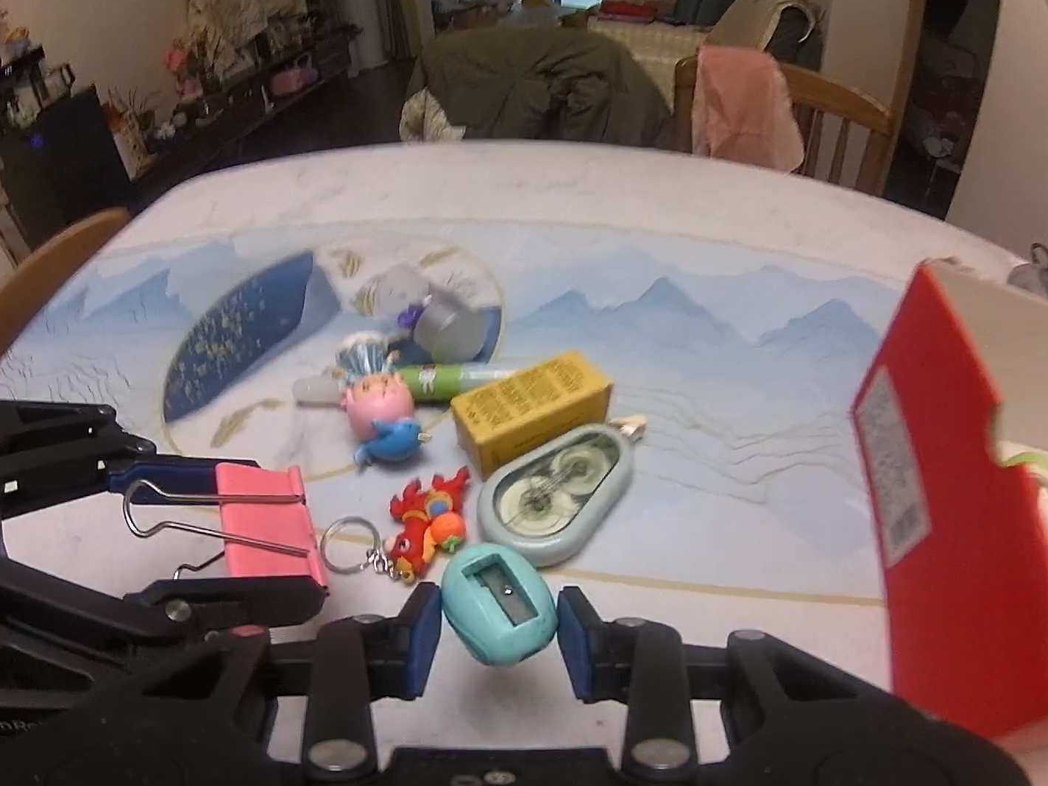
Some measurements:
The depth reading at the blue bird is 263 mm.
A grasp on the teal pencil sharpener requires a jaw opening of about 27 mm.
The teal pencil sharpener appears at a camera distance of 141 mm.
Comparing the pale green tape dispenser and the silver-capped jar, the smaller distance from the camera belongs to the pale green tape dispenser.
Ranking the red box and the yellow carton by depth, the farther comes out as the yellow carton.
